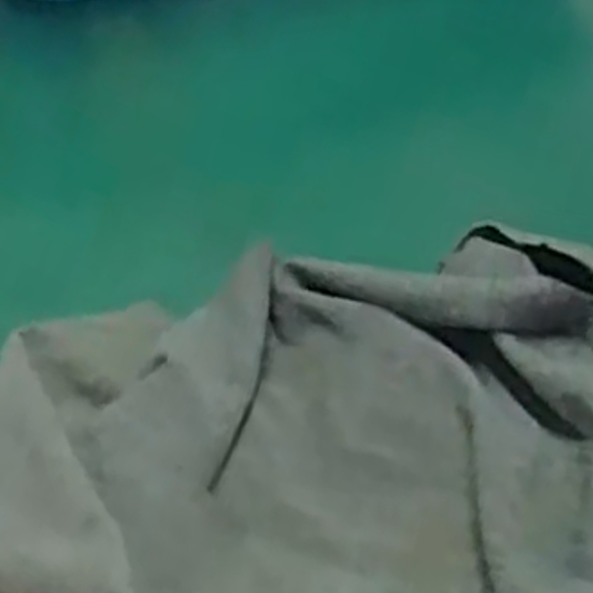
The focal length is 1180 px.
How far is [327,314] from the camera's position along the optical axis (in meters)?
0.30

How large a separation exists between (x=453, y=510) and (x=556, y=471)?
0.03 m

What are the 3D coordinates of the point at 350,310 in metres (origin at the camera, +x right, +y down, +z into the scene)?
(0.013, 0.003, 0.300)

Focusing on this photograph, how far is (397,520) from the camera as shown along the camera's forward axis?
25.6cm

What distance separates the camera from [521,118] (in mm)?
702

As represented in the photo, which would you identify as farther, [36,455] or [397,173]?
[397,173]

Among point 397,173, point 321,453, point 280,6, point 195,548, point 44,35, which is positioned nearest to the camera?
point 195,548

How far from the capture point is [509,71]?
670 mm

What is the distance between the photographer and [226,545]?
0.25m

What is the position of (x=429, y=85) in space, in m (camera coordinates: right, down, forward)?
(0.077, -0.122, 0.687)

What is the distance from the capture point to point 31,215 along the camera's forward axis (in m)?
0.62

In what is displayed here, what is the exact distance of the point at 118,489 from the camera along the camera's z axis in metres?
0.25

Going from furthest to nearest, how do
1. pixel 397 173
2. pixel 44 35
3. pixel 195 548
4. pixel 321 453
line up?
1. pixel 397 173
2. pixel 44 35
3. pixel 321 453
4. pixel 195 548

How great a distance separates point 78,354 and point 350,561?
0.286 feet

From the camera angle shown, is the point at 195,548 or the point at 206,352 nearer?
the point at 195,548

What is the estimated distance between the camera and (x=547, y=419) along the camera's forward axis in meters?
0.27

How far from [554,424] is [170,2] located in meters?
0.32

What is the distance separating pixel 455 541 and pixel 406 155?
516 mm

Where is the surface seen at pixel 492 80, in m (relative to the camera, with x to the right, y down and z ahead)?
(0.110, -0.122, 0.675)

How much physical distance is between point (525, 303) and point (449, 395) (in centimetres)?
2.8

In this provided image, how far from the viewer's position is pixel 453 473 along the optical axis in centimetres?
26.6

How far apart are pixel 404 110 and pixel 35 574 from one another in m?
0.53

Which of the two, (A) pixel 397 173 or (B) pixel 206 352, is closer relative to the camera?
(B) pixel 206 352
